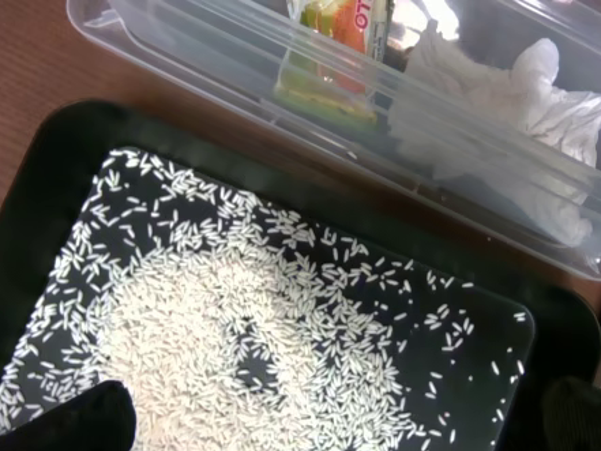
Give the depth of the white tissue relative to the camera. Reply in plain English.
Looking through the camera, the white tissue is about 21.0 cm away.

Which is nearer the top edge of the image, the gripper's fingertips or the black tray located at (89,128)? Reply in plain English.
The black tray located at (89,128) is closer to the top edge than the gripper's fingertips.

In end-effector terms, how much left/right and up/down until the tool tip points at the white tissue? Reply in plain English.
Pointing the fingers straight at the white tissue calls for a shift of 8.6 cm to the right and 4.4 cm up.

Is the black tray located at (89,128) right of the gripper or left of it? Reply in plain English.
Relative to the end effector, the black tray falls on the left.

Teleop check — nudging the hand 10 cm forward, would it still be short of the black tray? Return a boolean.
true

